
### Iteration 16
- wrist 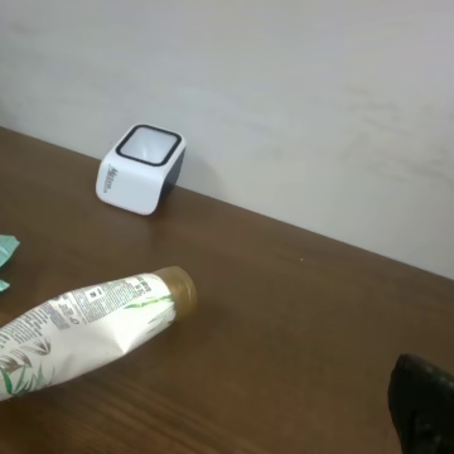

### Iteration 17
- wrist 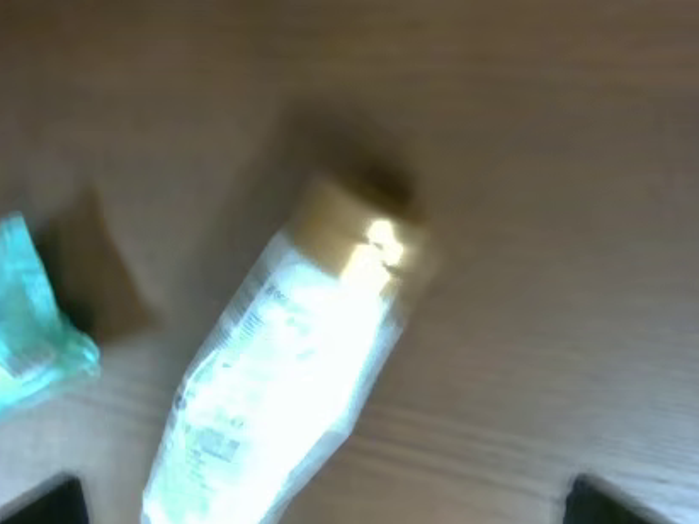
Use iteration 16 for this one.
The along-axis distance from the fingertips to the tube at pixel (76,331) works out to 16.2 centimetres.
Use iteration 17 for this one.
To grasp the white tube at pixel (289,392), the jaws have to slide left.
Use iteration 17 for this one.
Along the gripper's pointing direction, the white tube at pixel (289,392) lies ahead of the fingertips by 10.5 centimetres.
